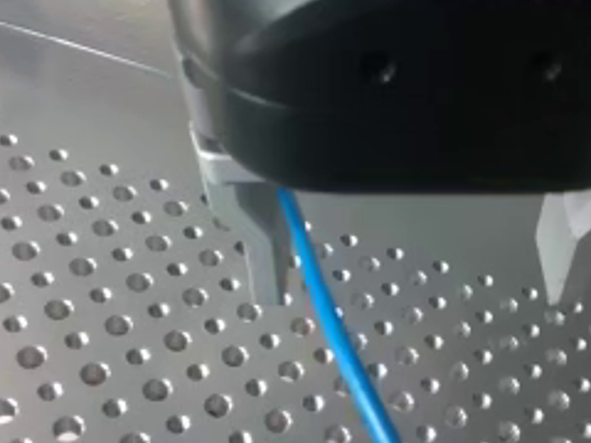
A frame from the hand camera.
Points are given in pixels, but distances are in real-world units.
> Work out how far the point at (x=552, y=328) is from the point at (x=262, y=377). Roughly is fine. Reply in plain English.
12 cm or so.
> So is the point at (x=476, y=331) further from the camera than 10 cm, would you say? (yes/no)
yes
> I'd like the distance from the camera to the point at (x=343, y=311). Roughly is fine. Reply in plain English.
28 cm or so.
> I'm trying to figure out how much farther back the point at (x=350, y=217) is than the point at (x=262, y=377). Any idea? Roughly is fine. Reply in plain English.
The point at (x=350, y=217) is 6 cm farther back.
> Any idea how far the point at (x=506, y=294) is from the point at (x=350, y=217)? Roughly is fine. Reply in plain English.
Around 7 cm, point to point.
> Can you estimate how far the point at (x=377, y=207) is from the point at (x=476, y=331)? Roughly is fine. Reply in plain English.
I'd say 7 cm.
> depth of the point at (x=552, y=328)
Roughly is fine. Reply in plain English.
29 cm from the camera.
